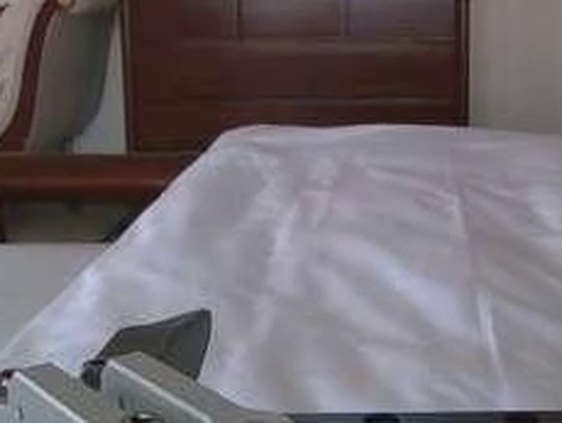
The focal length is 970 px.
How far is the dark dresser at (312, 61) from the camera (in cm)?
316.1
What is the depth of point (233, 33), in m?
3.13
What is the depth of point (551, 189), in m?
1.25
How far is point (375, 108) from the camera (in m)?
3.18
